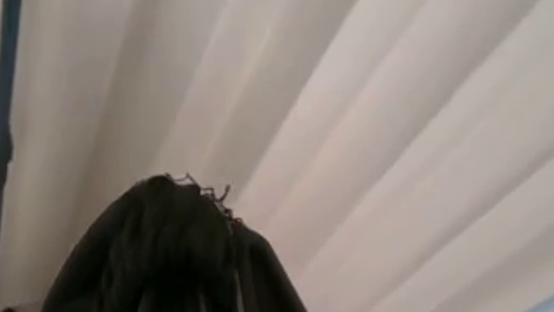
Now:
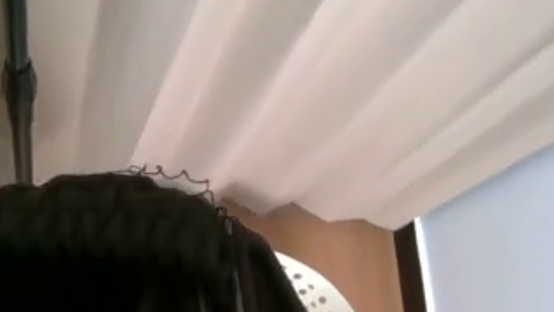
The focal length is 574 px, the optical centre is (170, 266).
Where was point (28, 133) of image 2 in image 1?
[1, 199]
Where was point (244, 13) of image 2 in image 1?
[206, 166]
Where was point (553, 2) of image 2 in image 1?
[449, 205]
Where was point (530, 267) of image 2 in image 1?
out of view
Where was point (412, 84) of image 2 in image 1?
[344, 258]
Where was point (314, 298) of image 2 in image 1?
out of view
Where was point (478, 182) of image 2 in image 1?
out of view
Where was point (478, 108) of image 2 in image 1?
[404, 296]
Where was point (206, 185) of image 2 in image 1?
out of view
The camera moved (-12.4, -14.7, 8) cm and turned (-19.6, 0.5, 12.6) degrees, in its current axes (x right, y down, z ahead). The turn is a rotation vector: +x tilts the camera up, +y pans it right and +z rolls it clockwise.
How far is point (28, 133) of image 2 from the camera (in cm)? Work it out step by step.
Same point in image 1: (1, 199)
Lens distortion: small
Corrected for the turn = (1, 199) rotated by (19.6, -0.5, -12.6) degrees = (-55, 30)
Shift in y = 30 - 133 = -103 px
Pixels from centre = 30 - 266 = -236 px
Depth = (focal length * move down - pixels from centre * move ahead) / shift = (574 * (-14.7) - (-236) * 8) / (-103) = (-8437.8 - (-1888)) / (-103) = -6549.8 / (-103) = 63.6 cm
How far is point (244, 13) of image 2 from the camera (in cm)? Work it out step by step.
Same point in image 1: (206, 166)
Lens distortion: small
Corrected for the turn = (206, 166) rotated by (19.6, -0.5, -12.6) degrees = (156, -63)
Shift in x = 156 - 244 = -88 px
Pixels from centre = 156 - 170 = -14 px
Depth = (focal length * move right - pixels from centre * move ahead) / shift = (574 * (-12.4) - (-14) * 8) / (-88) = (-7117.6 - (-112)) / (-88) = -7005.6 / (-88) = 79.6 cm
